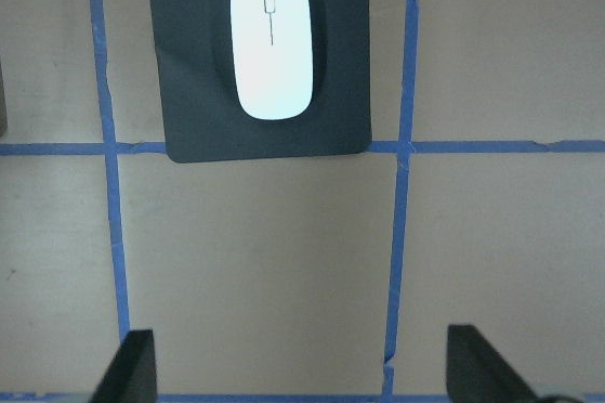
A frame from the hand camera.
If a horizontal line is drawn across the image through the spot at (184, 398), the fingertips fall above it.
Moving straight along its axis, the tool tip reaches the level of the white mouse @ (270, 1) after 0.219 metres.
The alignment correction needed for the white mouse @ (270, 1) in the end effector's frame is 0.006 metres left and 0.148 metres up.
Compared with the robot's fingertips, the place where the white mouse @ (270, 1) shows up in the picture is higher.
